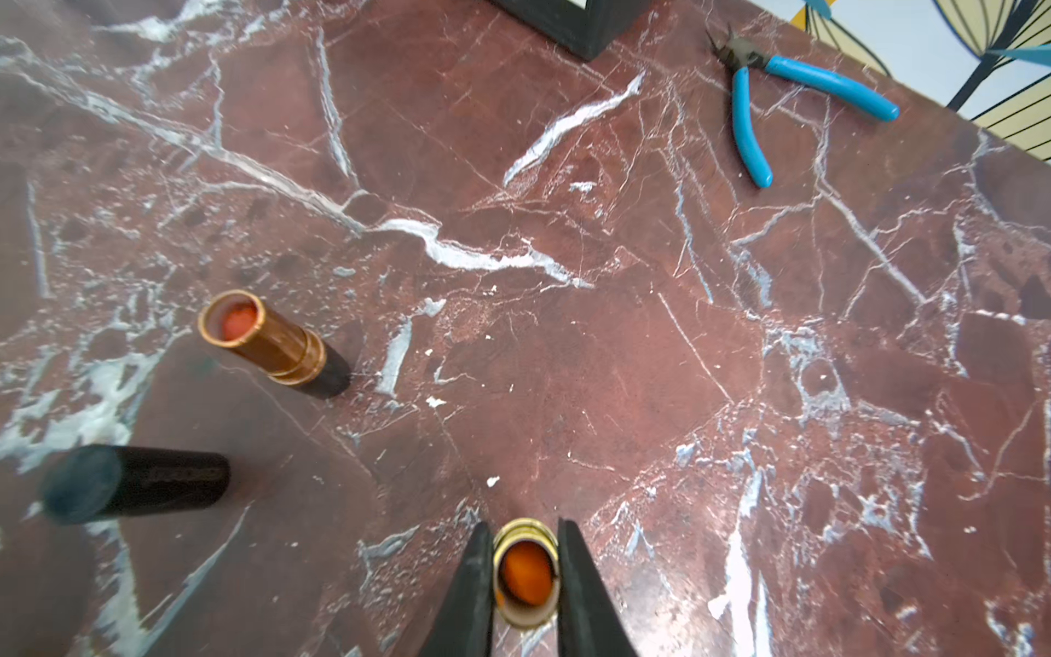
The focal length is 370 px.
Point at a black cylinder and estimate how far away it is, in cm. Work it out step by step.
Position in the image: (137, 483)
Endpoints: (131, 446), (139, 516)
Size in pixels = √((139 − 131)² + (516 − 446)²) = 70 px
True size ≈ 2.1 cm
Depth = focal length × true size ÷ size in pixels = 370 × 2.1 ÷ 70 = 11.1 cm
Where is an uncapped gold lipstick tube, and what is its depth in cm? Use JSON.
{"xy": [525, 574], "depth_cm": 8.2}
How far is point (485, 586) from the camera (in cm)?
7.2
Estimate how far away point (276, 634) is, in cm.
13.2
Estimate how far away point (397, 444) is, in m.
0.157
